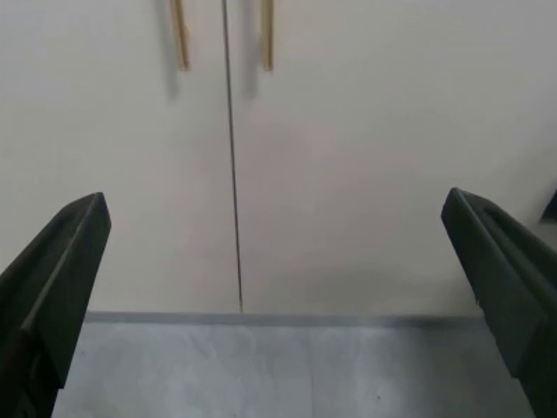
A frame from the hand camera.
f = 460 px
Query: The spot at pixel <166, 326> — depth? Give it in metres. Format: JSON
Result: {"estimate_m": 0.848}
Query: What is the depth value of the spot at pixel <123, 38>? Give it in metres. Format: JSON
Result: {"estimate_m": 0.434}
Query: Camera distance of the spot at pixel <442, 355>? Give it in metres. Format: JSON
Result: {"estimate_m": 0.845}
Query: In terms of distance to the camera, which is greater: the spot at pixel <155, 34> or the spot at pixel <276, 172>? Format: JSON
Result: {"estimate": "spot at pixel <276, 172>"}
Query: Tell me whether the spot at pixel <238, 230> is closer to the camera than the spot at pixel <149, 126>. Format: JSON
Result: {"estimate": false}
